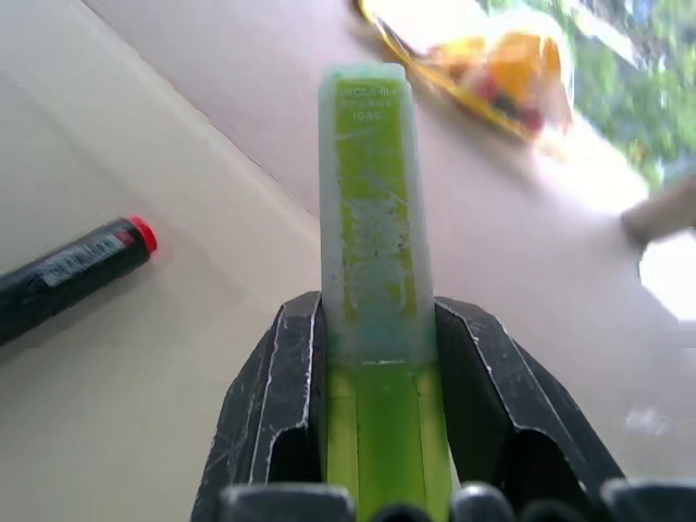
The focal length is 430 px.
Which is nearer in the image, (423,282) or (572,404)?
(572,404)

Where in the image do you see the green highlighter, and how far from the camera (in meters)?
(372, 262), 0.089 meters

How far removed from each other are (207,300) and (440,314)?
119mm

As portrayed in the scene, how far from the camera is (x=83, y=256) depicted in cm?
14.9

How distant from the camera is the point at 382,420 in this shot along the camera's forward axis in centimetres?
8.0

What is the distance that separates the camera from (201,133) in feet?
0.716

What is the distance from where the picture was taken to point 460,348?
0.244 ft

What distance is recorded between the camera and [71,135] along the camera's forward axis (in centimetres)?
18.1

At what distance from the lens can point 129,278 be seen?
0.166 m

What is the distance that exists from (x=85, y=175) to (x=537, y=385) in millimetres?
182

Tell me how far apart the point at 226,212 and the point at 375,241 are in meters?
0.128

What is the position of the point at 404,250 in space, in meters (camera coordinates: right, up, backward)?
(0.013, 0.002, -0.090)

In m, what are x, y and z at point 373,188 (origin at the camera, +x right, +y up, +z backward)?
(0.007, 0.016, -0.094)

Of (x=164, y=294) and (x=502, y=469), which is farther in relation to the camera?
(x=164, y=294)

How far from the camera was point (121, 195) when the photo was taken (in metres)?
0.177

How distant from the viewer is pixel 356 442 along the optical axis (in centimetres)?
8.0

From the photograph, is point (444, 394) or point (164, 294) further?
point (164, 294)

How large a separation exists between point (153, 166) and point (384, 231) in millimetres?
143
